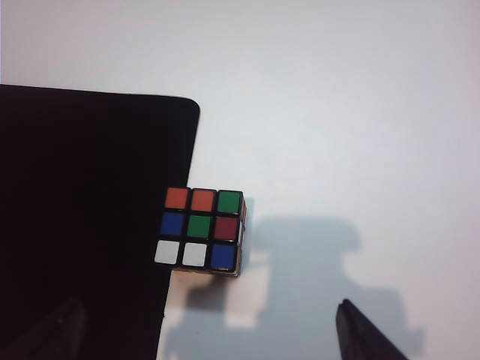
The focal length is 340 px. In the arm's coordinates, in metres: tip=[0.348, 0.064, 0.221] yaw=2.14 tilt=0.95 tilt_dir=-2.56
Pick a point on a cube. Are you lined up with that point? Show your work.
Cube: pixel (202, 224)
Going straight down, the gripper lands at: (240, 320)
Offset right in the image: about -0.025 m
Offset up in the image: about 0.060 m
Image right, in the arm's axes = (cos(yaw), sin(yaw)) = (cos(2.14), sin(2.14)) = (-0.539, 0.842)
Image up, in the arm's axes = (-sin(yaw), cos(yaw)) = (-0.842, -0.539)
Move = offset right * image right + offset up * image up = -0.025 * (-0.539, 0.842) + 0.060 * (-0.842, -0.539) = (-0.037, -0.053) m
Target = tip + move = (0.348, 0.064) + (-0.037, -0.053) = (0.311, 0.011) m
Distance to move = sqrt((-0.037)^2 + (-0.053)^2) = 0.065 m
Lined up (within 0.02 m)? 0.065 >= 0.02, so no
